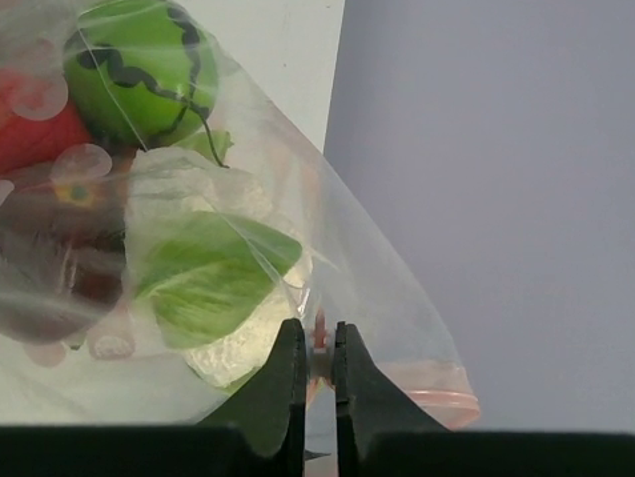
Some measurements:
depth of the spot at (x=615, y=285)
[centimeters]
66.9 centimeters
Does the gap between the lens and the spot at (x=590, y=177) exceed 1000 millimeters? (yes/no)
No
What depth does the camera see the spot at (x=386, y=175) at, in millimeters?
790 millimeters
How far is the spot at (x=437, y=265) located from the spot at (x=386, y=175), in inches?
6.2 inches
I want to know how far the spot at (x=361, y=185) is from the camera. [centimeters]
80.8 centimeters
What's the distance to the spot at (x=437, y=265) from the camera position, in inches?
30.3 inches
